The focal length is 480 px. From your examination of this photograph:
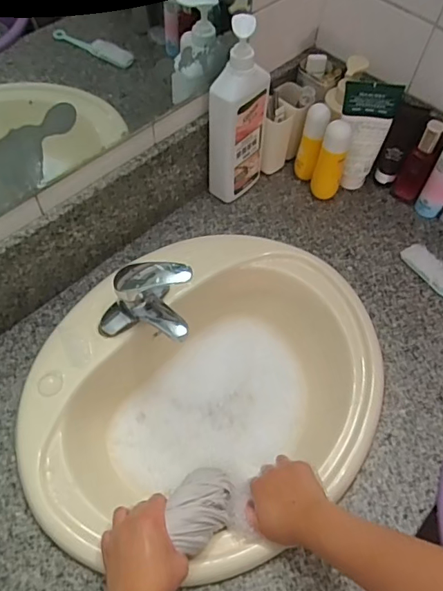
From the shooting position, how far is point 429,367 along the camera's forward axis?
703mm

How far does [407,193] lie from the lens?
865mm

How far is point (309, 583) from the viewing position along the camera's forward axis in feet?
1.815

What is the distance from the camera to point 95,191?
67.8 centimetres

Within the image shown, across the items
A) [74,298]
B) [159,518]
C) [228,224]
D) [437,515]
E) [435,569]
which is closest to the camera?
[435,569]

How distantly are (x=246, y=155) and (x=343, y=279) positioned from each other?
10.48 inches

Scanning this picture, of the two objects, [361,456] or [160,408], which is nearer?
[361,456]

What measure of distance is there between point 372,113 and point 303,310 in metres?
0.344

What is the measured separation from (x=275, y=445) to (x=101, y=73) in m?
0.853

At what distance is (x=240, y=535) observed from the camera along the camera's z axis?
56.9 centimetres

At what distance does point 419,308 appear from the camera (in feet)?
2.491

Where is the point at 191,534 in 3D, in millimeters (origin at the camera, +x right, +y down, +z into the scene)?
(-33, 266, 533)

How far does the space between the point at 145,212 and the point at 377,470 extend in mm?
523

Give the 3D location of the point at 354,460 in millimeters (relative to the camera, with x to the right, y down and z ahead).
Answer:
(174, 216, 628)

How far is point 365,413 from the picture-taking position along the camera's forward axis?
0.659m

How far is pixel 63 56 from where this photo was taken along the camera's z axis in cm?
106.4

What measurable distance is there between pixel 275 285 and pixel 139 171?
0.278m

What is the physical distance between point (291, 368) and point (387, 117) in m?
0.441

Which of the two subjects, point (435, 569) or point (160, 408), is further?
point (160, 408)

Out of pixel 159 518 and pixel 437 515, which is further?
pixel 437 515

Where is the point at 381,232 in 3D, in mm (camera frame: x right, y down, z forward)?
(282, -111, 844)

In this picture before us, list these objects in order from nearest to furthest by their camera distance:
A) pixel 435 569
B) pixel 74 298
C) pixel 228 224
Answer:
pixel 435 569 < pixel 74 298 < pixel 228 224

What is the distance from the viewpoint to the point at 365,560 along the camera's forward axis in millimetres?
423
